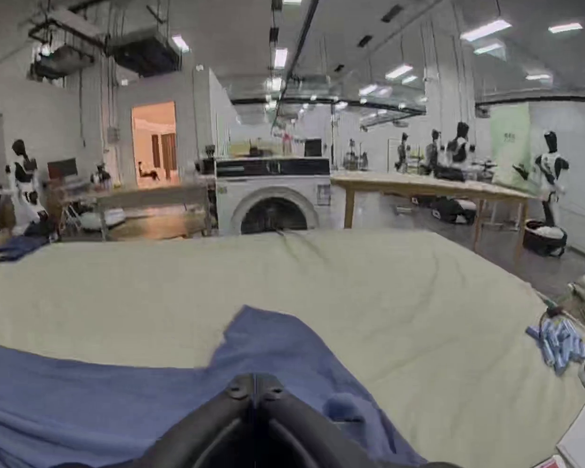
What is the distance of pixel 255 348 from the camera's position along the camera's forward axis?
31.6 cm

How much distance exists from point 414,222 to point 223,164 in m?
3.27

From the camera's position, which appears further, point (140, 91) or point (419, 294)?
point (140, 91)

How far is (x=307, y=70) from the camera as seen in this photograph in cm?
759.6

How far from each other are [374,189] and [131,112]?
630.8 centimetres

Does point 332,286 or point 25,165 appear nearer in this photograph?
point 332,286

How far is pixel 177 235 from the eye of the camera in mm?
1460

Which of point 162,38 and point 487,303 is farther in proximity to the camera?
point 162,38

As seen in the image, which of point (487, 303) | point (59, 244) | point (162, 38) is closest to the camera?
point (487, 303)

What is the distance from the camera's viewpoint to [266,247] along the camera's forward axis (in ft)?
2.65

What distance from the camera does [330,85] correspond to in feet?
25.58

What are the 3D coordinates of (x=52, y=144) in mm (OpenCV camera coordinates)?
(-4737, -1998, 3748)

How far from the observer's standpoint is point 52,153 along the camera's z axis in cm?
378.6

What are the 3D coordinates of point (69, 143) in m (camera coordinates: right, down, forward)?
(-4.738, -2.151, 4.273)

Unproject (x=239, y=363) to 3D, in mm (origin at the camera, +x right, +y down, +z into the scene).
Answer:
(-62, 157, 296)

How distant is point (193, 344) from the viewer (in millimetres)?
363

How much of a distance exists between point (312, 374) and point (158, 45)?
582.6 centimetres

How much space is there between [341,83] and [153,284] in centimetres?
902.1

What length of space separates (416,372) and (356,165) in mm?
8123

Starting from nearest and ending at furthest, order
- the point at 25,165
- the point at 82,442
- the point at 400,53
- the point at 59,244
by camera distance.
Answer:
the point at 82,442 → the point at 59,244 → the point at 25,165 → the point at 400,53

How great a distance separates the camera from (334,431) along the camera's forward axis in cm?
7.2

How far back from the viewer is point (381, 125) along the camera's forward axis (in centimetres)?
752.4

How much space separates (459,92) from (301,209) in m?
6.40
